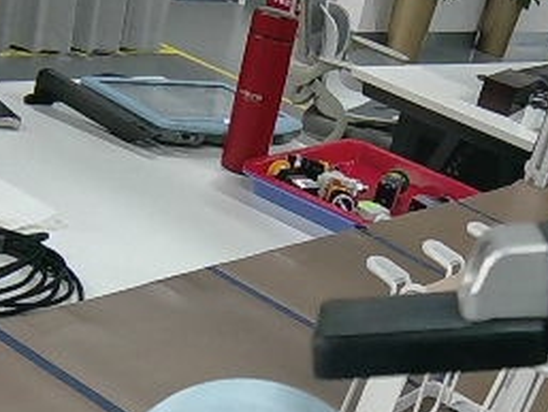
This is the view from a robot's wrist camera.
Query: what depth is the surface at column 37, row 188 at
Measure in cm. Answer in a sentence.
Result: Seen from the camera, the surface at column 37, row 188 lies at a depth of 118.3 cm.
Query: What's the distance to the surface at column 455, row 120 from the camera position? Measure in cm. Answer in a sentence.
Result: The camera sees the surface at column 455, row 120 at a depth of 213.7 cm.
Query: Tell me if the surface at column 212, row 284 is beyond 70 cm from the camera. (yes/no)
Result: Yes
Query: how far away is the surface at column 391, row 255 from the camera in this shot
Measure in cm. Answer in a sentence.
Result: Along the camera's viewing axis, the surface at column 391, row 255 is 104.9 cm out.
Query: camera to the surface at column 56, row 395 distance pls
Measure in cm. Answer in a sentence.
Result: From the viewpoint of this photo, the surface at column 56, row 395 is 66.4 cm away.
